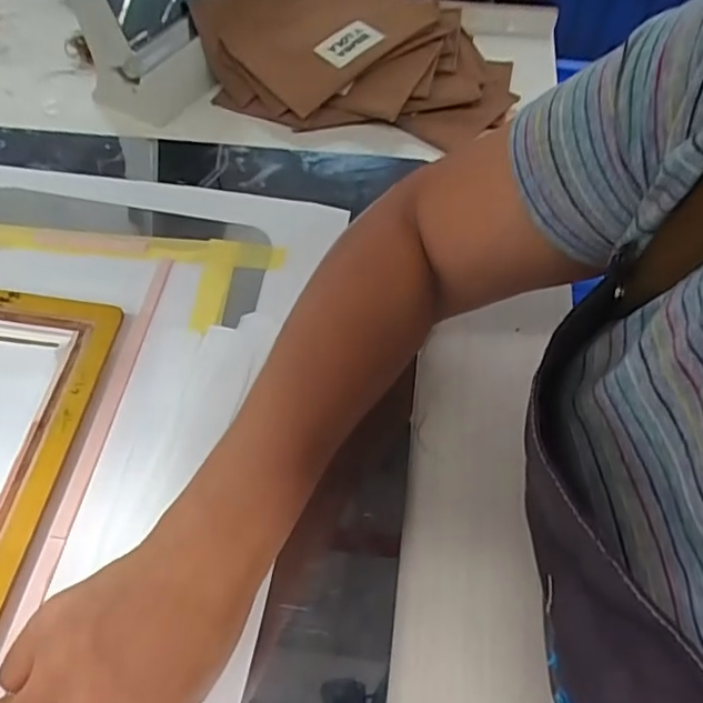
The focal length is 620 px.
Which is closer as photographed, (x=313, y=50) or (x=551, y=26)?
(x=313, y=50)

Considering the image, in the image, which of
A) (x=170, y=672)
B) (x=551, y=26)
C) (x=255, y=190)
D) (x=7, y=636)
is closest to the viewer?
(x=170, y=672)

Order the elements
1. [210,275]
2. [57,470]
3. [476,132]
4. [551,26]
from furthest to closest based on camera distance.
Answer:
1. [551,26]
2. [476,132]
3. [210,275]
4. [57,470]

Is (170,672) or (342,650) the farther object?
(342,650)

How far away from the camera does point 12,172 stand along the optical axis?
1.748 feet

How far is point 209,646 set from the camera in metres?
0.25

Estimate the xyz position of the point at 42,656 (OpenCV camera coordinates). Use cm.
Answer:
(-12.4, 12.3, 23.6)

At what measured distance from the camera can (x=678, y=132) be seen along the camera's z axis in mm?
256

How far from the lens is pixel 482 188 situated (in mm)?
341

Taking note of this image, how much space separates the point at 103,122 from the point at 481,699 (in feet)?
2.00

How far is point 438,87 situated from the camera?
605 millimetres

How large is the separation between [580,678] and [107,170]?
50.9 cm

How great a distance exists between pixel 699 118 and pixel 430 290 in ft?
0.50

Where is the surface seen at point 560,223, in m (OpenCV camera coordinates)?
(0.100, -0.061, 0.309)

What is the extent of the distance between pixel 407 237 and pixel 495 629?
228 mm

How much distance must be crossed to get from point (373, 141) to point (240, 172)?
0.13m

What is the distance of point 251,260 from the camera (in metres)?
0.48

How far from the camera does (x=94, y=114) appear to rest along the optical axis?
63.1 centimetres

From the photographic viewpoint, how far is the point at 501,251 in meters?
0.35

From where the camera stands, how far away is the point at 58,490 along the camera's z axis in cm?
35.5

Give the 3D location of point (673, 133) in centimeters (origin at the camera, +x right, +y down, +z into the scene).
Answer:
(12.7, -8.5, 25.7)

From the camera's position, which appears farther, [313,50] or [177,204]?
[313,50]

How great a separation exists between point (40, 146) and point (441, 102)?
14.50 inches
